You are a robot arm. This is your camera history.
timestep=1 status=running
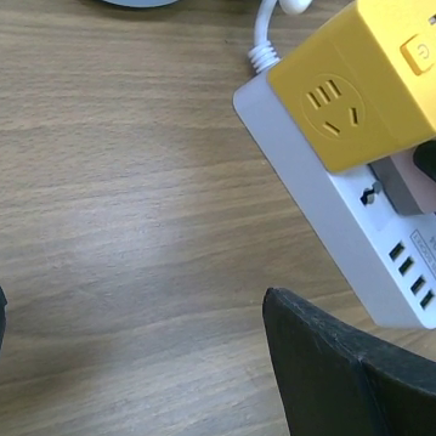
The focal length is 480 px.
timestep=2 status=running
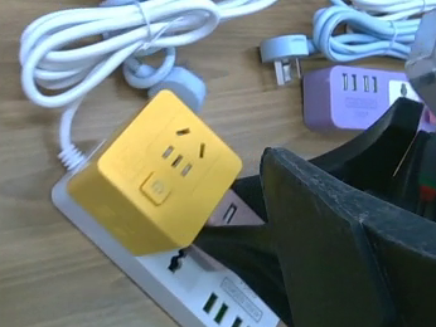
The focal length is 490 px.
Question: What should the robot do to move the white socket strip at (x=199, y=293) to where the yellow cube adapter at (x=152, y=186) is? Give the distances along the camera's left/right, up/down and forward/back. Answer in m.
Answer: 0.029m to the left, 0.072m up, 0.058m back

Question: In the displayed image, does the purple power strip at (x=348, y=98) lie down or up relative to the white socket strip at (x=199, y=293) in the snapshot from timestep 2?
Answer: up

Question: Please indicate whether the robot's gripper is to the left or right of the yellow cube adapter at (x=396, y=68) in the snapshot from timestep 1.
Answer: left

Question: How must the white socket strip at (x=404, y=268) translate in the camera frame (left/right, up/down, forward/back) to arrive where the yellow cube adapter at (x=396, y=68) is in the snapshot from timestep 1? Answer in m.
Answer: 0.044m to the left, 0.074m up, 0.077m back

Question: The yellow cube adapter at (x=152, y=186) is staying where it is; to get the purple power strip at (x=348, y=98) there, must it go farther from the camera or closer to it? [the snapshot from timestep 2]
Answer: closer

